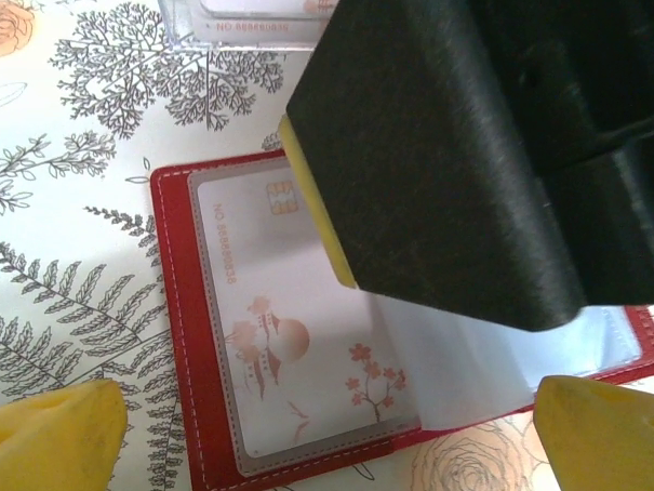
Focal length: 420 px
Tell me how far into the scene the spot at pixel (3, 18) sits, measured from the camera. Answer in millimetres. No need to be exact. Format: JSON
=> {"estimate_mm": 158}
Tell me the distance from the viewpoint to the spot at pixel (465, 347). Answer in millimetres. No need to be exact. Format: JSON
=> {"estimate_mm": 127}
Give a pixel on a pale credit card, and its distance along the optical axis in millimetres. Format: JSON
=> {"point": [288, 340], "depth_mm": 135}
